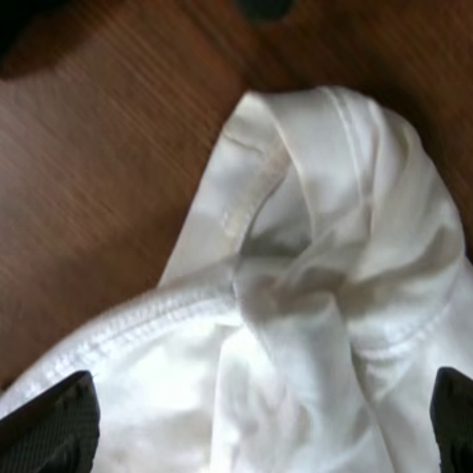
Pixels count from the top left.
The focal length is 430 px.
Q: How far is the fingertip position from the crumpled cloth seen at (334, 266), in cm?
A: around 5.9 centimetres
